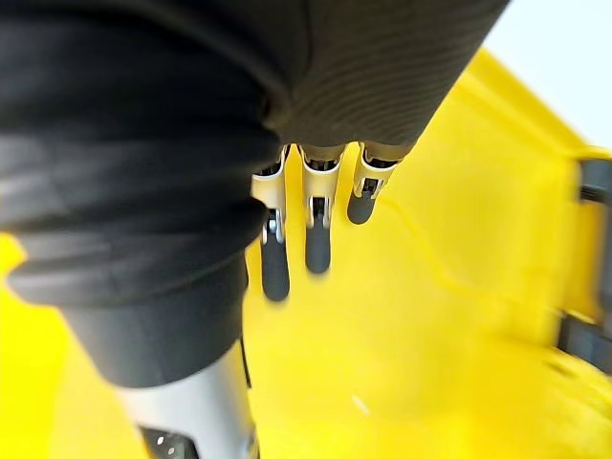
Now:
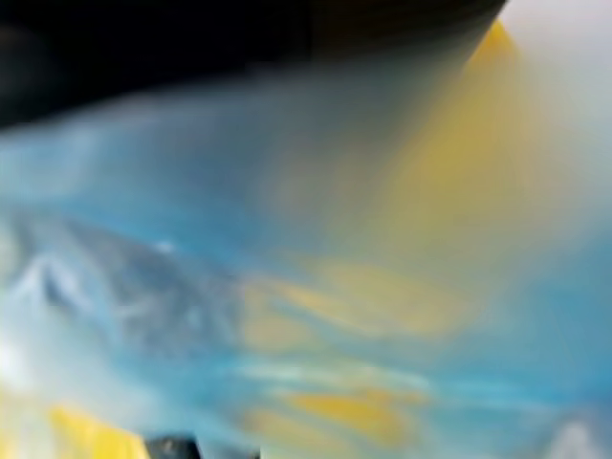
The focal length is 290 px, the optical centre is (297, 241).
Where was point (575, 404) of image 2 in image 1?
out of view
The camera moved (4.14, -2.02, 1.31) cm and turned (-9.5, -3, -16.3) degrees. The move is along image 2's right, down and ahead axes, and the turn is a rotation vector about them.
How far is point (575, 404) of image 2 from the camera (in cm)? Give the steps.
In image 1: out of view, so can't triangulate
Depth by eye ≈ 7.4 cm
